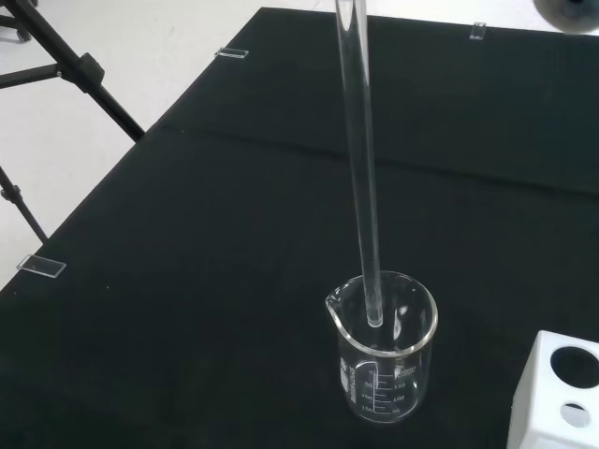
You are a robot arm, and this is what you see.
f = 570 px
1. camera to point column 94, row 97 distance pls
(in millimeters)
725 millimeters
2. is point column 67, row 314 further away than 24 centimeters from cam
yes
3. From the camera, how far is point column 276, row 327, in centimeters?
48.9 centimeters
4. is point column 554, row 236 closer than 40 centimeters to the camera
no
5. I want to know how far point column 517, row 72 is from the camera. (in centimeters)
74.0 centimeters
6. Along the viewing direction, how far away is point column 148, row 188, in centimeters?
63.7 centimeters
